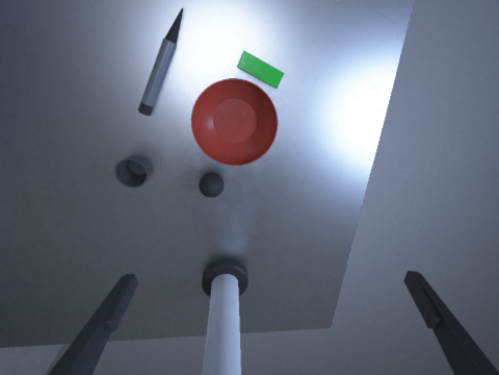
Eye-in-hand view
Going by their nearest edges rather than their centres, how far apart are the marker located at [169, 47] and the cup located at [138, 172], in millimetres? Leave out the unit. 62
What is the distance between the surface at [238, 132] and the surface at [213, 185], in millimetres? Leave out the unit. 91
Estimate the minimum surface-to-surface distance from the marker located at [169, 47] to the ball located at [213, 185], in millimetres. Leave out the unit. 114
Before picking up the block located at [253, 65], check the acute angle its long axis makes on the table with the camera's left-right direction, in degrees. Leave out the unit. 25
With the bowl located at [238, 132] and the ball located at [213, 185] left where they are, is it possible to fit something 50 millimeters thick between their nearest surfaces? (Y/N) N
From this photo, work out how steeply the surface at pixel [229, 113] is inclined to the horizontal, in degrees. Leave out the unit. 0
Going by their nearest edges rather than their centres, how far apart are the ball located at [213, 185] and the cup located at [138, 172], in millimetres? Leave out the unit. 72
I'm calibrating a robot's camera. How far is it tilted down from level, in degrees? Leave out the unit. 66
